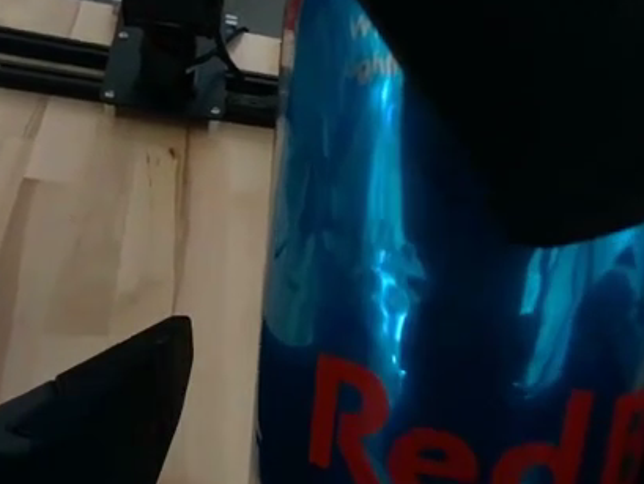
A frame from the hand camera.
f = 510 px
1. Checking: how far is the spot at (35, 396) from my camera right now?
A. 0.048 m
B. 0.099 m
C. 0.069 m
C
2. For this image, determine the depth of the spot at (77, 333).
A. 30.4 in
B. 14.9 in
B
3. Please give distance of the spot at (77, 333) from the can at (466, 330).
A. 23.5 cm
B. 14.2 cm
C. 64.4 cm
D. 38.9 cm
D
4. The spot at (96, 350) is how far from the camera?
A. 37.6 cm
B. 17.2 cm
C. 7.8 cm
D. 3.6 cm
A
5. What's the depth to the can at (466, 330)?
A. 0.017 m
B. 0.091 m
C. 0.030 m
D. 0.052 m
D
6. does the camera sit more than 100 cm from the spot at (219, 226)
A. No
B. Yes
A
